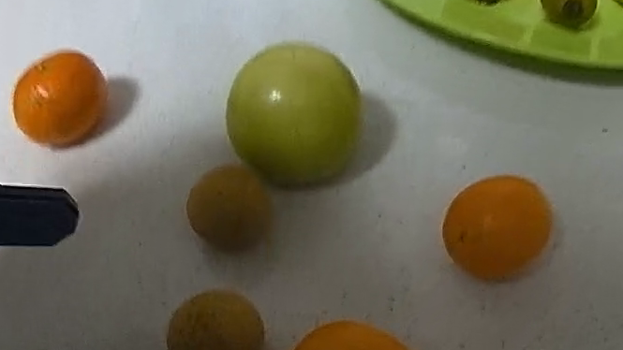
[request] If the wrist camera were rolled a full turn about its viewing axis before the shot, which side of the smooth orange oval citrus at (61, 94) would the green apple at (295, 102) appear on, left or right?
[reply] Right.
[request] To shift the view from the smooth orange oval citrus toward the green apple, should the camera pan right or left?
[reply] Right.
